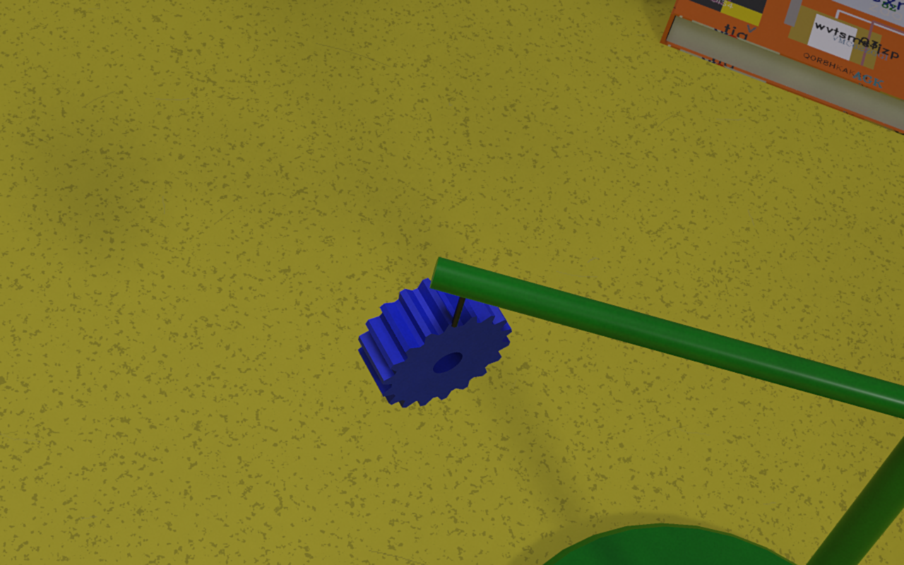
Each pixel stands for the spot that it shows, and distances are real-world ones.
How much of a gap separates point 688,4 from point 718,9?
0.047ft

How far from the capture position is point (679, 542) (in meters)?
0.560

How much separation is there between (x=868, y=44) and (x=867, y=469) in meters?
0.221

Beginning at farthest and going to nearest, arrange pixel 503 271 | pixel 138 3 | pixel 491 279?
pixel 138 3, pixel 503 271, pixel 491 279

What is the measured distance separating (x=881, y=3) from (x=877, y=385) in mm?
427

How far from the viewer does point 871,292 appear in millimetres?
669

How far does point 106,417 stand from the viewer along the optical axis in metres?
0.565

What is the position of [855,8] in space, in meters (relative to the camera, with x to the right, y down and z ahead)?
(0.189, -0.128, 0.750)

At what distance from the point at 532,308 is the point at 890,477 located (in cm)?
10.2

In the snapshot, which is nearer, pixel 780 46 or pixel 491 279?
pixel 491 279

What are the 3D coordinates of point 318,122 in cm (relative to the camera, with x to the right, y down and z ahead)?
(-5.6, -6.7, 66.9)

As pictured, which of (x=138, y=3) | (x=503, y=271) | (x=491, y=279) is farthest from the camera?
(x=138, y=3)

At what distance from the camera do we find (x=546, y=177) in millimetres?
674

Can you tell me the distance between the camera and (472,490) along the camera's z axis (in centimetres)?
57.4

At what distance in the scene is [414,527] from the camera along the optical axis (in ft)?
1.840

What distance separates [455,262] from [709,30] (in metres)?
0.395

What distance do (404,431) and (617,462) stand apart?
0.080m

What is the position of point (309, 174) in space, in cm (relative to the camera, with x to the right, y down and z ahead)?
(-5.8, -4.4, 65.1)

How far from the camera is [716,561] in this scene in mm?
558

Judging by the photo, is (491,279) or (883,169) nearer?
(491,279)

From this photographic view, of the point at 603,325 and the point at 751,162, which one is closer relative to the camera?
the point at 603,325

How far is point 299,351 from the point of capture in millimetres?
597

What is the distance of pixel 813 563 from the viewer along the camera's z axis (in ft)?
1.419
